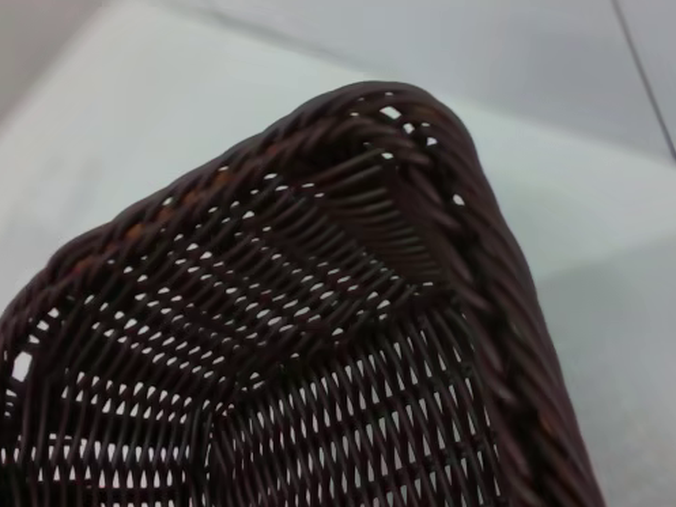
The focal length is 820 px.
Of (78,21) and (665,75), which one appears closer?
(665,75)

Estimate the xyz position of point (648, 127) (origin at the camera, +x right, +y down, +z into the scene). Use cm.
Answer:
(13.9, -5.7, 36.4)

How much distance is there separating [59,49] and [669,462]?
24.08 inches

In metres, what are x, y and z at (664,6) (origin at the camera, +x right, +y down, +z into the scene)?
(0.115, -0.088, 0.288)

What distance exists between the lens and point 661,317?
0.349 meters

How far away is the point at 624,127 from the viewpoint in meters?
0.376

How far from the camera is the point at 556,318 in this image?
373mm

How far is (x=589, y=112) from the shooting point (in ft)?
1.264

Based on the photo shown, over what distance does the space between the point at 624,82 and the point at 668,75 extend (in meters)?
0.026

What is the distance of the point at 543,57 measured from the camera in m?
0.371

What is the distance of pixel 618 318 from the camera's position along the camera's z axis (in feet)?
1.178

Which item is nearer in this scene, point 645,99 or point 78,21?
point 645,99

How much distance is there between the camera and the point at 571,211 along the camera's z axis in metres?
0.394

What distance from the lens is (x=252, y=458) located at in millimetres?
386

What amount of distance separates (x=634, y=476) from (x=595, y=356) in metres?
0.054

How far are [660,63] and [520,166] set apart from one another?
0.362ft
